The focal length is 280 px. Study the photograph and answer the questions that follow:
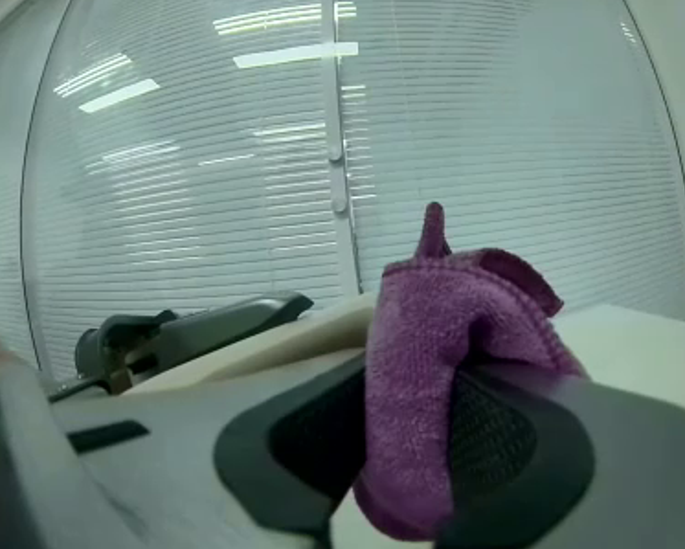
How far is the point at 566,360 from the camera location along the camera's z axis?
2.91 inches

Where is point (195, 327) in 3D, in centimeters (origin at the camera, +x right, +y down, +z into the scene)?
(-7.2, 2.8, 13.8)

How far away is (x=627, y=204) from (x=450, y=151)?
56.4 cm

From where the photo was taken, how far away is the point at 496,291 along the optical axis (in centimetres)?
7.7

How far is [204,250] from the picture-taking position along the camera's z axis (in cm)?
62.3

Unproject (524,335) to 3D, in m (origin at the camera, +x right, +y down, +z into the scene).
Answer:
(0.054, 0.021, 0.075)

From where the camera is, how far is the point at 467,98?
20.64 inches

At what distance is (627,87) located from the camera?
451 mm

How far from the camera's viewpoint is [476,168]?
54.5 centimetres

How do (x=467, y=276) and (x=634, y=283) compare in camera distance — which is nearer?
(x=467, y=276)

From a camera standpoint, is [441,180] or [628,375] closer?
[628,375]

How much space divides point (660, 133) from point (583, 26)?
1.505 feet

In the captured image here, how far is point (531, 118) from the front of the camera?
0.512 metres

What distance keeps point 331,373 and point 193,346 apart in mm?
87

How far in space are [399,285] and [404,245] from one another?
51.1cm

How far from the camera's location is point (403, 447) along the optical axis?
3.37 inches

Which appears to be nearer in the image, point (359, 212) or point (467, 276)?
point (467, 276)
